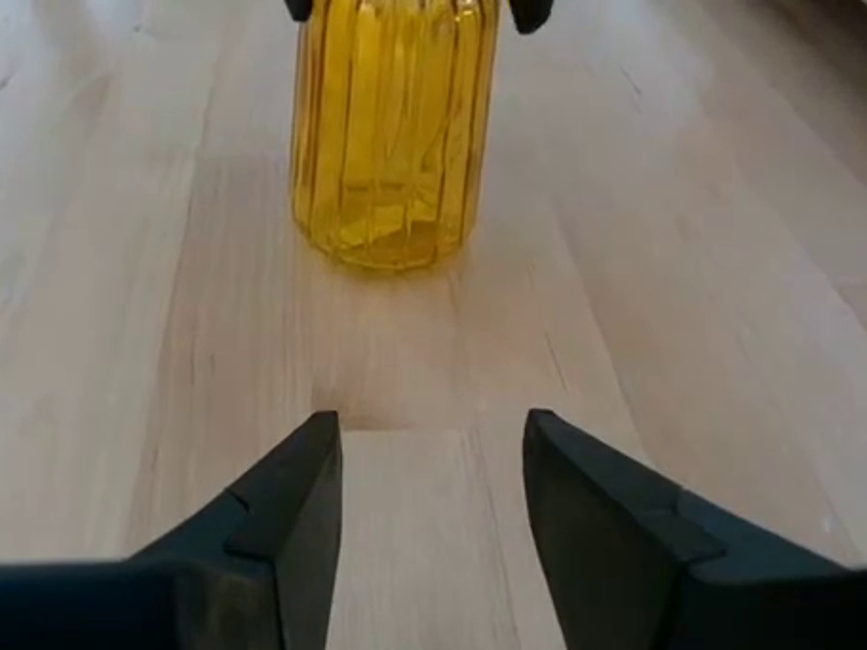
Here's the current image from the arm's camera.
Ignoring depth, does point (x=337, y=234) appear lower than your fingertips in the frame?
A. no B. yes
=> A
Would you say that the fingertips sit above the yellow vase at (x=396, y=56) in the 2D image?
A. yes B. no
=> B
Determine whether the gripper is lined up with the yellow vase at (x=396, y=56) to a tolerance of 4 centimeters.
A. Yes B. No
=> B
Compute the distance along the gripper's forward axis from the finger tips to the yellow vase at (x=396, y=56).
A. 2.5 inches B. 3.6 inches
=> B
